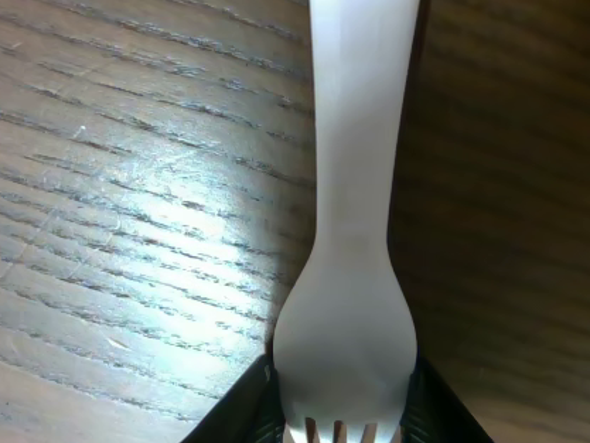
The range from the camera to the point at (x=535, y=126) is 0.072 m.
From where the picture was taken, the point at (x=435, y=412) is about 0.070 m away.
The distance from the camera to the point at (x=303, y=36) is 0.072 m.
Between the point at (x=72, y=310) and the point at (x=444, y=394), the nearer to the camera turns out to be the point at (x=444, y=394).
